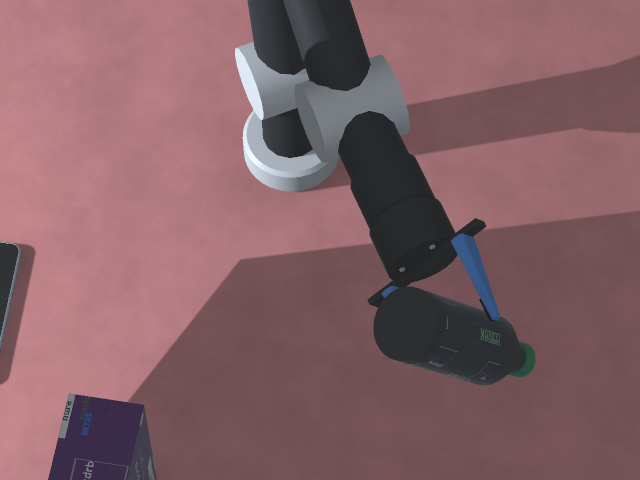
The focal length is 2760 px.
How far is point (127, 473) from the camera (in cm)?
239.6
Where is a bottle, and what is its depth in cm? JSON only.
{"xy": [449, 337], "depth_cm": 221.6}
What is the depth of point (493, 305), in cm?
227.6
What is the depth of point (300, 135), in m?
2.660
